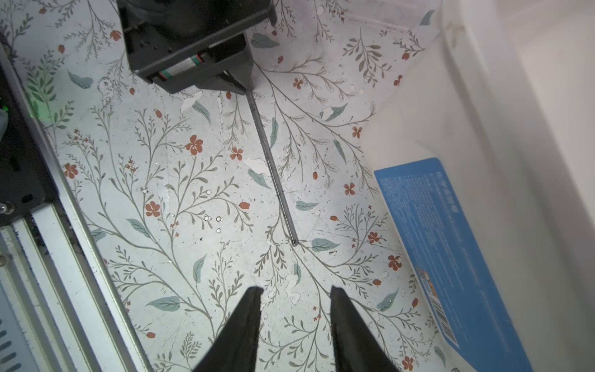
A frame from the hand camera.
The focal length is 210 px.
Query: If x were measured rightward from the left edge, which of the blue label at (444,258) and the image centre would have the higher x, the object or the centre?
Result: the object
Query: If a box is put right beside the blue label at (444,258) on its left-hand side in the picture, is it horizontally closer to the stick at (271,167) than the blue label at (444,258) is?
Result: yes
Query: Using a camera frame where z increases straight out from the lens, is the z value of the stick at (271,167) smaller than that of the blue label at (444,258)?
Result: no
Query: To bring the camera into contact with one of the blue label at (444,258) or the stick at (271,167), which needs more travel?
Result: the stick
Query: Scanning this photo from top to bottom, which of the stick at (271,167) or the blue label at (444,258) do you reach last?
Result: the blue label
